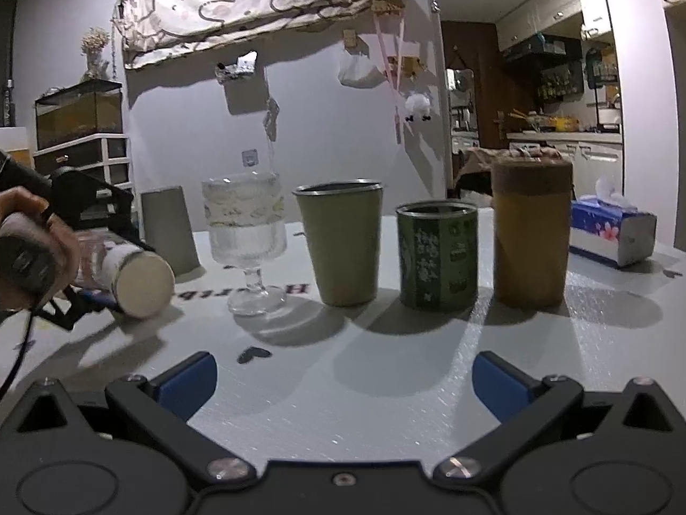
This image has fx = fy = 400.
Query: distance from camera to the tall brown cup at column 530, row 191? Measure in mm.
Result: I'd estimate 276 mm.
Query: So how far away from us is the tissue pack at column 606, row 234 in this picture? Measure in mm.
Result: About 362 mm.
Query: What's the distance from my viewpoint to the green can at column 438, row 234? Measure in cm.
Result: Around 30.1 cm.
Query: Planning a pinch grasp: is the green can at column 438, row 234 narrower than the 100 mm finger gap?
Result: yes
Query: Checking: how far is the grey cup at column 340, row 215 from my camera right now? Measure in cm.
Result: It's roughly 32.1 cm from the lens.
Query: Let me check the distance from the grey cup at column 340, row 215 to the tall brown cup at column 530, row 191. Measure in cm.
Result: It's about 15.2 cm.
